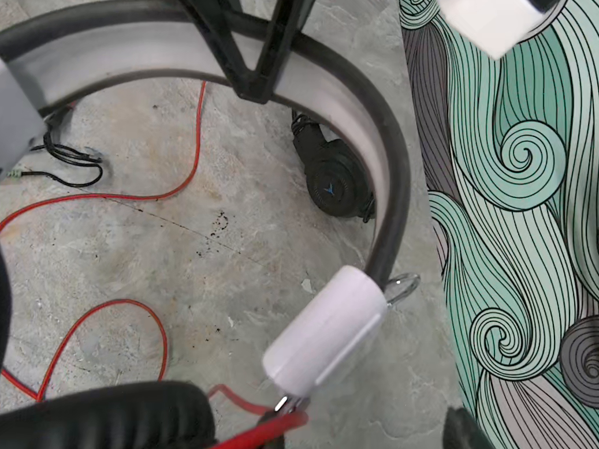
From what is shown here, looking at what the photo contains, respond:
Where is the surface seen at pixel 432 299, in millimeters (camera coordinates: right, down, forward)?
(244, 127, 680)

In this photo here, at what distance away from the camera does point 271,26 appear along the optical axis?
0.15 metres

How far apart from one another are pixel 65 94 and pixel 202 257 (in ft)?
0.97

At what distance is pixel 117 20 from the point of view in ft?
0.55

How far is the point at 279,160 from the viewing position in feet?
1.79

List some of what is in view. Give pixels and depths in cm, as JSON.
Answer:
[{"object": "black headset", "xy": [334, 179], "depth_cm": 50.4}, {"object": "headband", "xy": [387, 179], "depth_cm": 13.9}, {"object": "white headset", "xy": [328, 329], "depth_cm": 10.7}]

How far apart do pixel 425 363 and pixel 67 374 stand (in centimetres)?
49.6

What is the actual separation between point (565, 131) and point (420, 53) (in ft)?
1.11

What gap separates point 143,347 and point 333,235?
276 mm

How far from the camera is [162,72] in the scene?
0.18m

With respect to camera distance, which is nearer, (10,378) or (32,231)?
(10,378)

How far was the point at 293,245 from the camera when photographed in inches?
21.02

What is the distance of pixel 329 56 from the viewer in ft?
0.52

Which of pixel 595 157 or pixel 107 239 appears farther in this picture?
pixel 595 157

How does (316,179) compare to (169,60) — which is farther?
(316,179)

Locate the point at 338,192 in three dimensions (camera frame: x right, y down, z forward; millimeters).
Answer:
(56, -40, 508)

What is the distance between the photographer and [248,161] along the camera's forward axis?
51.6 centimetres

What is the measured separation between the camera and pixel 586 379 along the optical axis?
53.4 centimetres
